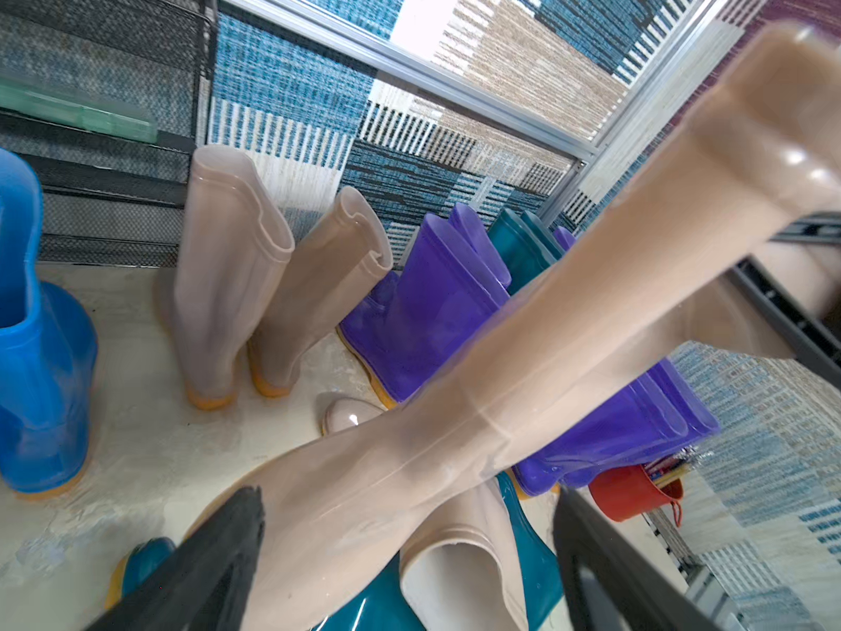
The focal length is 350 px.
The approach depth from the fingertips to the purple boot at column 407, row 327 is about 38.6 centimeters.
With respect to the fingers, the paper-stuffed beige boot at column 340, row 261 is located on the left.
Measured along the approach axis, the fingertips are short of the paper-stuffed beige boot at column 340, row 261 by 32.4 centimeters.
The lateral shift required before the jaws line up with the purple boot at column 407, row 327 is 0.4 centimeters left.
